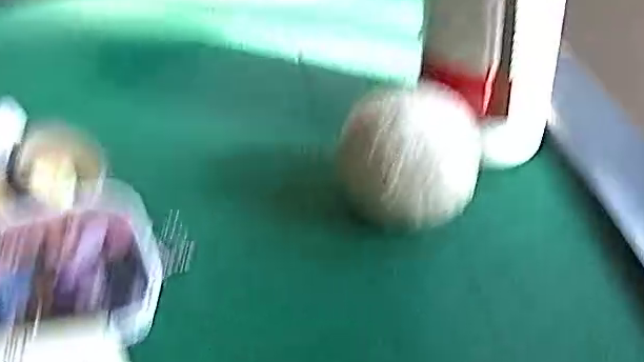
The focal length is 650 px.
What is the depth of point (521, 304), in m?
0.292
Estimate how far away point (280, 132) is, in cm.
40.4
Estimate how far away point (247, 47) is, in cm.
49.4
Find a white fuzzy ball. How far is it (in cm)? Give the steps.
Pixel: (406, 143)
Edge pixels: (338, 156), (480, 156)
Span in pixels = 480 − 338 = 142 px
Actual span ≈ 7.1 cm
Distance = focal length × actual span ÷ span in pixels = 650 × 7.1 ÷ 142 = 32.5 cm
